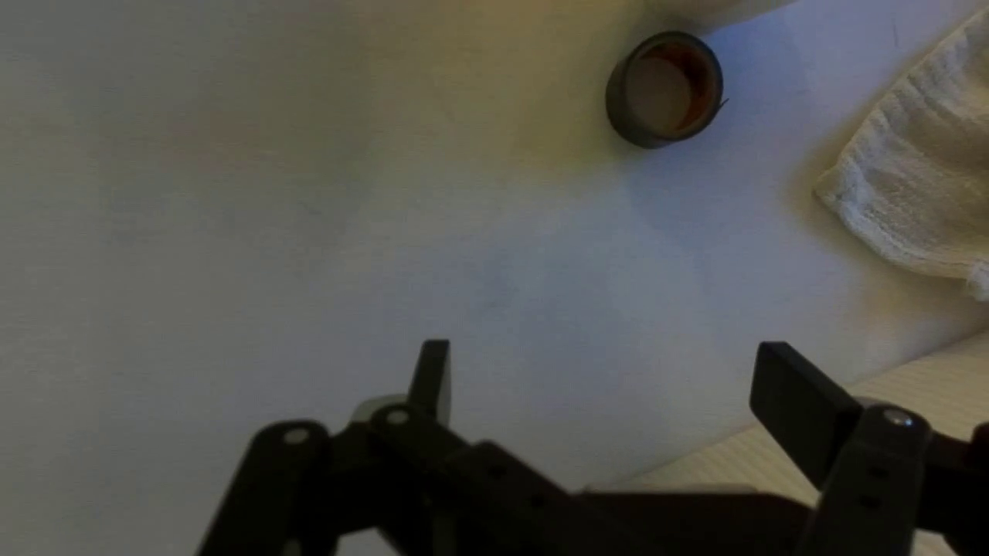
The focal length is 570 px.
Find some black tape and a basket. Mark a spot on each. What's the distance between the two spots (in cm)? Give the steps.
Black tape: pixel (696, 82), depth ≈ 26.7 cm
Basket: pixel (742, 462), depth ≈ 28.5 cm
Difference in the image plane ≈ 18.7 cm
Depth difference = 28.5 - 26.7 = 1.8 cm
Distance = √(difference in the image plane² + depth difference²) = √(18.7² + 1.8²) = 18.8 cm
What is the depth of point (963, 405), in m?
0.252
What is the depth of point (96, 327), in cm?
27.6
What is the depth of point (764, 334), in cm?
29.5
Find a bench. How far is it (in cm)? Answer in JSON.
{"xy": [495, 254], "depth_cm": 28.2}
